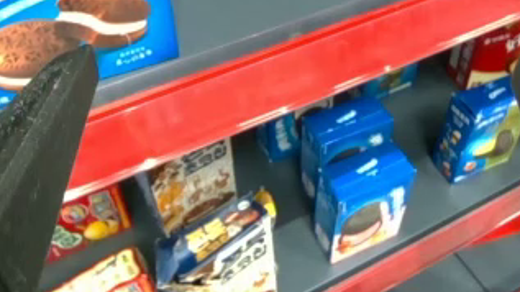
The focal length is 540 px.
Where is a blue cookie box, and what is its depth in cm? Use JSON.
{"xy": [351, 125], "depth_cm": 61.6}
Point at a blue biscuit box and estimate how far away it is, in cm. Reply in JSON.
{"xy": [483, 120], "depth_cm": 63.6}
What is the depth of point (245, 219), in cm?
50.8
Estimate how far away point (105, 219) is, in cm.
64.0
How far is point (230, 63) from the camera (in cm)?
28.9
